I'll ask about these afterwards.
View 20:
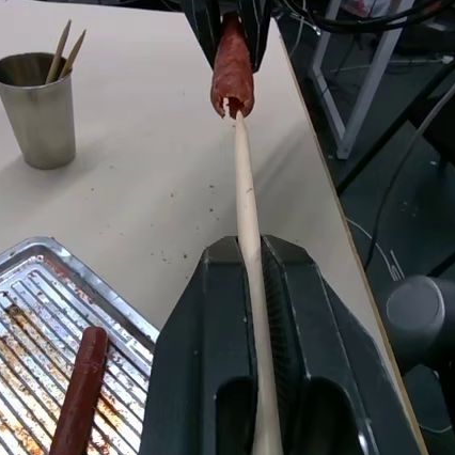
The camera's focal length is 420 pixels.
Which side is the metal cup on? left
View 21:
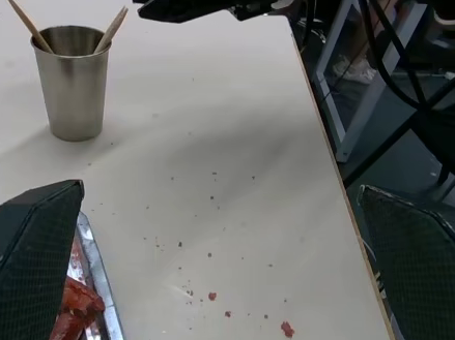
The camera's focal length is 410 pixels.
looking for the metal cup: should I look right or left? left
